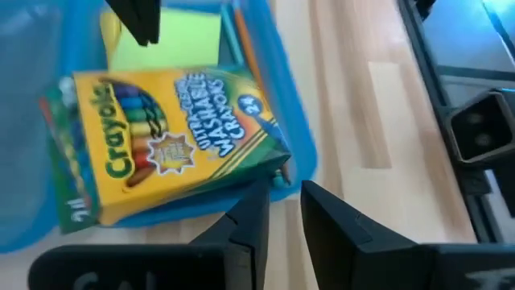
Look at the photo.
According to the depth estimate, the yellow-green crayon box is 12.5 centimeters from the camera.
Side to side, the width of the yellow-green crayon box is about 9.1 centimeters.
